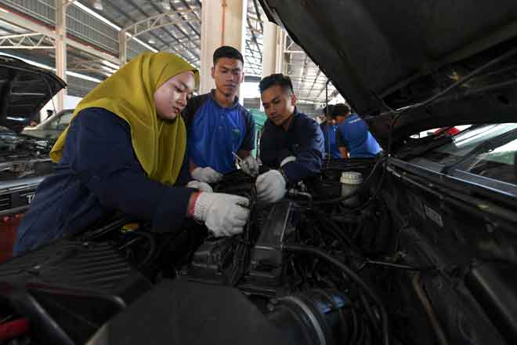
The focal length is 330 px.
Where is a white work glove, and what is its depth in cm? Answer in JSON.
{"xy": [222, 212], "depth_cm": 90.7}
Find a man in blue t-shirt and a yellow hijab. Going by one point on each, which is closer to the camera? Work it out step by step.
Man in blue t-shirt: at (221, 122), depth ≈ 185.4 cm
Yellow hijab: at (142, 112), depth ≈ 108.2 cm
Compare the depths: 108.2 < 185.4
Closer to the camera: yellow hijab
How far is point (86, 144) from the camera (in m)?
0.940
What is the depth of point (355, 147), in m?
2.588
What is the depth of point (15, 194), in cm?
188.6
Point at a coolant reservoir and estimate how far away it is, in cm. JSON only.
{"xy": [350, 187], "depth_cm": 134.4}
